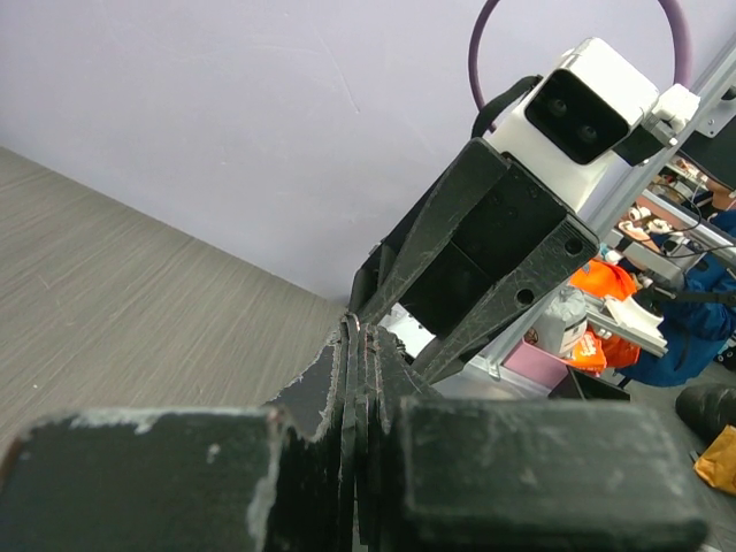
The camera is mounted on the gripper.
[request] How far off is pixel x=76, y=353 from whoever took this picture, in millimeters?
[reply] about 506 millimeters
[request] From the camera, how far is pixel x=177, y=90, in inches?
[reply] about 27.6 inches
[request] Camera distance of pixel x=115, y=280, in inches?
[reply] about 24.4 inches
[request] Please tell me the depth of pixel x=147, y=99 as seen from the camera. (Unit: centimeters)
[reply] about 71.2 centimeters
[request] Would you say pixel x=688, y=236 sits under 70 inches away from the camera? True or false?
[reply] true
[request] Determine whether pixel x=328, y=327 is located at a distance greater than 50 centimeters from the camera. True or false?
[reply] true
